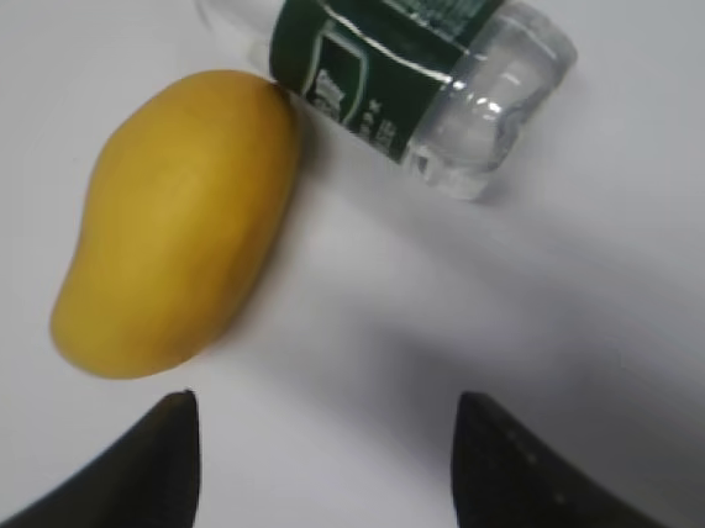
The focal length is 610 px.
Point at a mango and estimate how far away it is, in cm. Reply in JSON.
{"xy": [193, 178], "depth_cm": 18.9}
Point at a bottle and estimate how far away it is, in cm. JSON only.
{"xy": [437, 80], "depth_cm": 17.0}
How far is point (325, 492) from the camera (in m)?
0.24
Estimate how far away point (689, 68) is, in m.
0.21
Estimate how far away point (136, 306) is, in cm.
19.8
